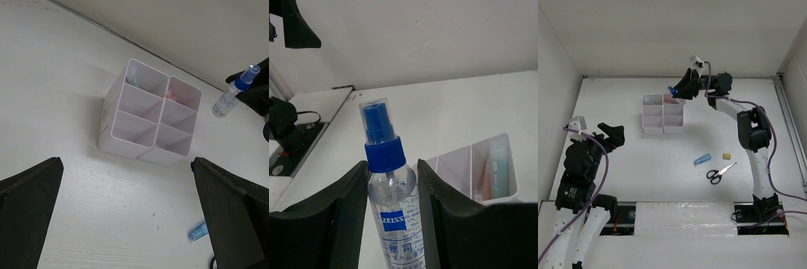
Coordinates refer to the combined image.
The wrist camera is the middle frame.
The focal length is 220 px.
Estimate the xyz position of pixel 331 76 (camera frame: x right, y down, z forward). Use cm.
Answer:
(-25.9, -20.9, 79.5)

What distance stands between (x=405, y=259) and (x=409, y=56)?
24.69 inches

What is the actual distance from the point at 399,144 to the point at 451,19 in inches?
22.23

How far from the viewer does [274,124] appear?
50.7cm

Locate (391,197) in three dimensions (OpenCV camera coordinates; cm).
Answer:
(-0.7, 3.7, 13.0)

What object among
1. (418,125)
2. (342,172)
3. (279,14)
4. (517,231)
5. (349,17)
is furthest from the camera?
(349,17)

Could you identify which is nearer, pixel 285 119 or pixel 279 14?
pixel 279 14

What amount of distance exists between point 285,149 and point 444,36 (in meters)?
0.529

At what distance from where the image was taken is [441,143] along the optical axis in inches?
19.11

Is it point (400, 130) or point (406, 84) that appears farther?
point (406, 84)

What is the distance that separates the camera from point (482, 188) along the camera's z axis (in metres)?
0.340

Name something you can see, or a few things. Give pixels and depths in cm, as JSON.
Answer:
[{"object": "green highlighter", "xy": [499, 171], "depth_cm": 28.8}, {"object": "bottle", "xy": [390, 196], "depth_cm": 13.0}, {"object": "tray", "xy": [462, 174], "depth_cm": 36.0}]

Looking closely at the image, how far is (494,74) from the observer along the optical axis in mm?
658

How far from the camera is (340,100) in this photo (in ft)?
2.451

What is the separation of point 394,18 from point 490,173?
1.671 feet

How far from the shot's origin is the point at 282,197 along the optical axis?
0.489 m

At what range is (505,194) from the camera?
28.1 cm

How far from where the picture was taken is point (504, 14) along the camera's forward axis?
1.812 ft
